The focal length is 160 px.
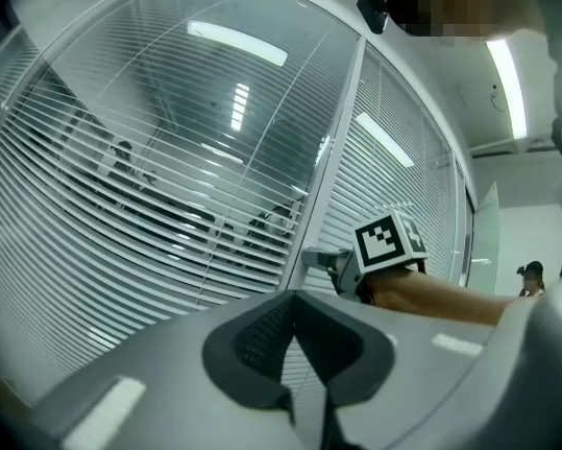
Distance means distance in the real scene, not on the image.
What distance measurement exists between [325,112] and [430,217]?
2.431ft

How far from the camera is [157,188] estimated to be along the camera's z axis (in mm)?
264

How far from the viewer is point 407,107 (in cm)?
58.9

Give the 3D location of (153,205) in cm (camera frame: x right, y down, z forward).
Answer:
(-24.8, -3.5, 26.5)

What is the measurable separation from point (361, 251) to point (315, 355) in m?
0.138

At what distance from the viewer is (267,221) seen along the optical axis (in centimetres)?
33.1

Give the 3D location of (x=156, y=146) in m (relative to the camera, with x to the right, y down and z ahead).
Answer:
(-0.257, -0.155, 0.260)

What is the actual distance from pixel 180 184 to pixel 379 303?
38.3 centimetres

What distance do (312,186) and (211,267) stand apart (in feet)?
0.938

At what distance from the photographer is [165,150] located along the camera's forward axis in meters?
0.266

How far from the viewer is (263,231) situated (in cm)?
33.1

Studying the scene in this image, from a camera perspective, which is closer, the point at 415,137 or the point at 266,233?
the point at 266,233

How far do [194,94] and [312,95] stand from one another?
31.9cm

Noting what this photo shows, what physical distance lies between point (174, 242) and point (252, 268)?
0.165 m

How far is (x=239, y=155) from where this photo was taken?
31.6 centimetres

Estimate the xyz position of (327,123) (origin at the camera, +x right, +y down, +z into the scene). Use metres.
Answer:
(0.130, -0.290, 0.386)

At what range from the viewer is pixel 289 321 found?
0.332ft

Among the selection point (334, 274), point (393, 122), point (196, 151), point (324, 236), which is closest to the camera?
point (334, 274)

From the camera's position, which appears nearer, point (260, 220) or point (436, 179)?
point (260, 220)

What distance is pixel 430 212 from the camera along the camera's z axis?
60.9 cm

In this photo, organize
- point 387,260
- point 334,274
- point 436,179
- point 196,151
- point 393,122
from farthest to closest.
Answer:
point 436,179
point 393,122
point 196,151
point 334,274
point 387,260

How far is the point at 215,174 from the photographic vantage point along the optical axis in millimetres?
298

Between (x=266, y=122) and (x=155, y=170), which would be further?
(x=266, y=122)
